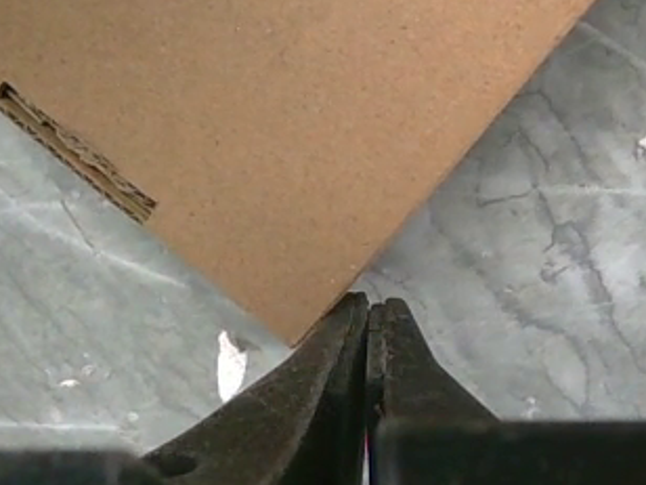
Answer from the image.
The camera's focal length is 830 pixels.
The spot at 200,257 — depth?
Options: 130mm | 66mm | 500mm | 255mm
130mm
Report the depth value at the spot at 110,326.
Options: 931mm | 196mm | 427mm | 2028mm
196mm
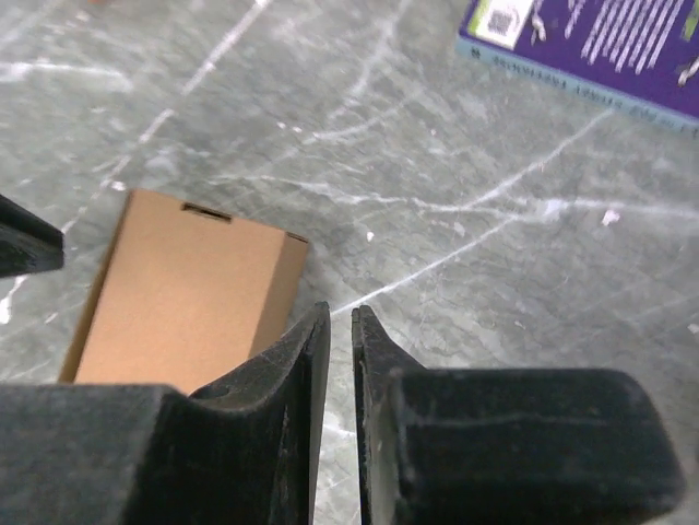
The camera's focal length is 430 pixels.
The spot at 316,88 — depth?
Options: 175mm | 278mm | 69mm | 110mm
278mm
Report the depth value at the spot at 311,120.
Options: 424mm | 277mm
277mm
